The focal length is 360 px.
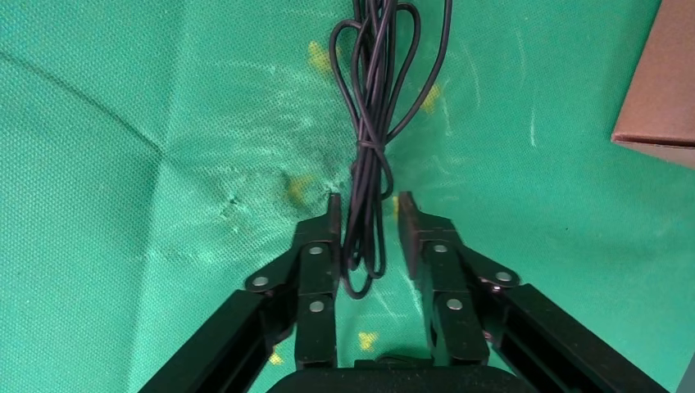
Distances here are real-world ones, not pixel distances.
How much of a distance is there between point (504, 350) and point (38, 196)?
0.163 m

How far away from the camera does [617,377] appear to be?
67 mm

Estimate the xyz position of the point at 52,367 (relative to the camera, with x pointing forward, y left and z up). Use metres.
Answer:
(0.144, 0.121, -0.068)

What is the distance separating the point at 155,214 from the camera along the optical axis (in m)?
0.143

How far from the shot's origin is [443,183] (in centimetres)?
18.7

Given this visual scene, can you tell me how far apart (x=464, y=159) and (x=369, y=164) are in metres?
0.076

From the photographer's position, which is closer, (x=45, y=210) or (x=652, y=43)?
(x=45, y=210)

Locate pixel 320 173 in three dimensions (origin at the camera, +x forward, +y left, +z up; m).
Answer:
(0.163, 0.013, 0.012)

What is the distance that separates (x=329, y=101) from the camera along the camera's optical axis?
15.6cm

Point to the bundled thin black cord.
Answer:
(365, 147)

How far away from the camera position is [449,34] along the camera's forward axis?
0.168 m

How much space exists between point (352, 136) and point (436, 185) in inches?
2.11

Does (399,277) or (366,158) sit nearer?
(366,158)

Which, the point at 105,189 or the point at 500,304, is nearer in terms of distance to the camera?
the point at 500,304

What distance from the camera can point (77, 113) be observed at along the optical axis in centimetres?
12.6

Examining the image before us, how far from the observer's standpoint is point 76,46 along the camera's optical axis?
0.122m

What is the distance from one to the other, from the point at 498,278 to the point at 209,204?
0.114 metres

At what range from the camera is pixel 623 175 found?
0.231m
